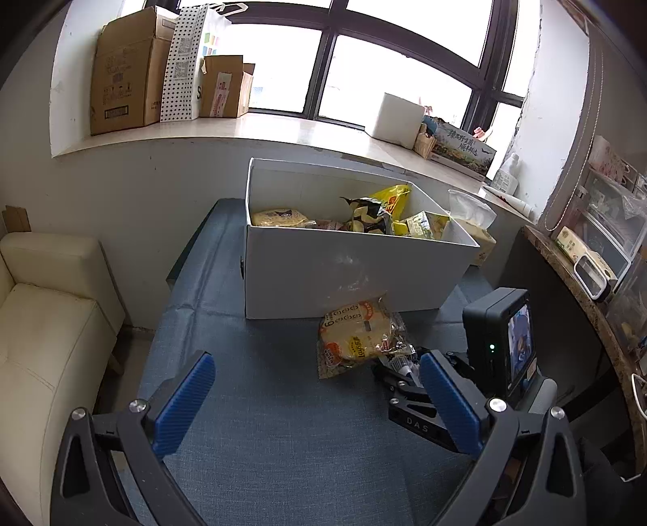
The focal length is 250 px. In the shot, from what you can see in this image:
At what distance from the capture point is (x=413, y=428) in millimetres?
159

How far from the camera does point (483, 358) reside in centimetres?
12.6

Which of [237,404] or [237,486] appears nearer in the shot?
[237,486]

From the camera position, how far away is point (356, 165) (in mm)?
455

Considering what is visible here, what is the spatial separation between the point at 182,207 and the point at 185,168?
0.09 metres

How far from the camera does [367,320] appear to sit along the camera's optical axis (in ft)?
0.85

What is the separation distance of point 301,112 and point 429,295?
0.88 metres

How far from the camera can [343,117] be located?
33.83 inches

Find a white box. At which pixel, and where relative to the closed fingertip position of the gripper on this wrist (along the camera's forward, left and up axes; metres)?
(356,271), offset (0.119, -0.038, 0.044)

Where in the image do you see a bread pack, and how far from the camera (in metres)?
(356, 336), 0.244 metres

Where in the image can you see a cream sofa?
[48, 331]

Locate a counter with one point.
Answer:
(580,294)

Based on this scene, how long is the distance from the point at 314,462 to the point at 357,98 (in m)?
1.10

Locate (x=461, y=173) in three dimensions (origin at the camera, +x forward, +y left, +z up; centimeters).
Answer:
(72.6, -51.0, 38.3)

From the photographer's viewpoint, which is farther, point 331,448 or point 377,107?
point 377,107

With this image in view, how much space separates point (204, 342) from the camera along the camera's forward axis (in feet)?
0.77

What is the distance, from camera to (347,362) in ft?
0.76

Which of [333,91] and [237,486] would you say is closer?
[237,486]

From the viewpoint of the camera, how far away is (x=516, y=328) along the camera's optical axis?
12.5 centimetres

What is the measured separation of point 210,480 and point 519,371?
9.61 inches

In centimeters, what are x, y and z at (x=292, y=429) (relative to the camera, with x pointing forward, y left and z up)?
(19.1, 2.4, -13.2)
